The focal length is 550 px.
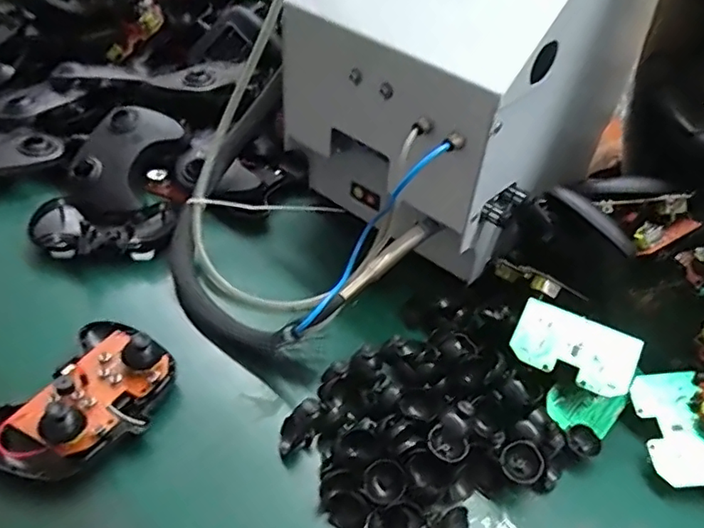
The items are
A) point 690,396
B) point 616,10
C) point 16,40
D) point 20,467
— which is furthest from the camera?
point 16,40

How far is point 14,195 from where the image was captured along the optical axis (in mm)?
600

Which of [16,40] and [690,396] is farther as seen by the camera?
[16,40]

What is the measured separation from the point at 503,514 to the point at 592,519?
6.4cm

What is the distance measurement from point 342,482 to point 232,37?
61.8 cm

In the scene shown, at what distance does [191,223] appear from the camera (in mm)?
534

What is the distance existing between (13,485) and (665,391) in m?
0.467

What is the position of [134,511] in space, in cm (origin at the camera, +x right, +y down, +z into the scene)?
(-14.0, 16.1, 36.6)

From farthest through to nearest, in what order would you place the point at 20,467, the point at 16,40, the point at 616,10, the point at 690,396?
the point at 16,40 > the point at 616,10 > the point at 690,396 > the point at 20,467

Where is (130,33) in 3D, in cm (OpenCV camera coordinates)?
(-29.1, -30.6, 78.9)

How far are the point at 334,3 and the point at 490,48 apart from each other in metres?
0.223

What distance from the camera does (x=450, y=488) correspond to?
0.361 meters

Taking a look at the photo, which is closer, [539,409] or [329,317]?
[539,409]

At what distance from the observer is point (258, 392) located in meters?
0.422

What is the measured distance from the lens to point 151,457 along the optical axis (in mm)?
388

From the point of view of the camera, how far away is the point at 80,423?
0.367 meters

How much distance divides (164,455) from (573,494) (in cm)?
29.0

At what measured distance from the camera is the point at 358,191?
573 mm

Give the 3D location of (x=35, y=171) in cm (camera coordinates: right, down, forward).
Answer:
(-32.2, -9.4, 61.2)

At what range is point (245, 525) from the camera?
356 mm

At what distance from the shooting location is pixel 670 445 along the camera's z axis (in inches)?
15.16
